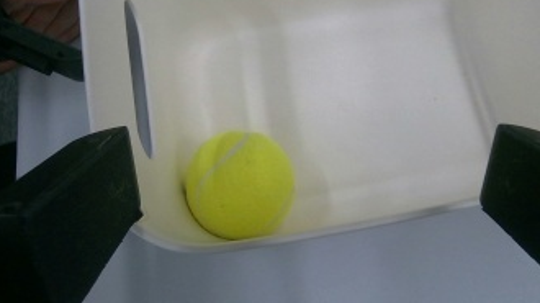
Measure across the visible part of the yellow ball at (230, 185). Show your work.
Physical size ≈ 6.6 cm
Edges: (184, 185), (293, 185)
Apparent size = 293 - 184 = 109 px
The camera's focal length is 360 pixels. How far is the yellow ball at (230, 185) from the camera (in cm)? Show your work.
Distance = focal length * physical size / apparent size = 360 * 6.6 / 109 = 21.8 cm
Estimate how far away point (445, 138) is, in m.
0.27
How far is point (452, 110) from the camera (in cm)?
28.1
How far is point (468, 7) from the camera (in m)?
0.29
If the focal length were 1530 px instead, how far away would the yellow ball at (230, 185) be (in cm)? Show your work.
Distance = focal length * physical size / apparent size = 1530 * 6.6 / 109 = 92.6 cm
